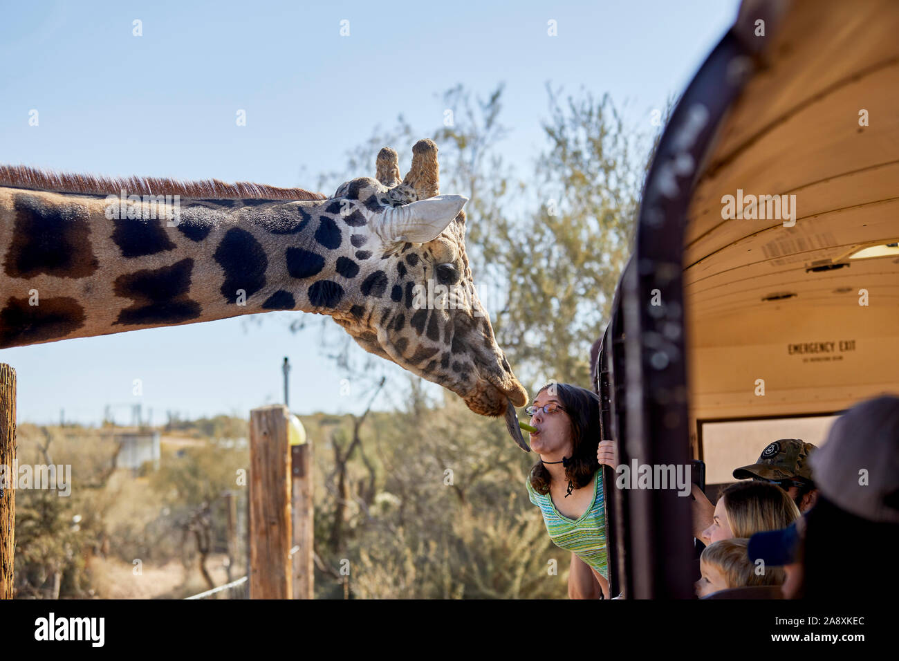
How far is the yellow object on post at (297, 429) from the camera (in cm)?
709.6
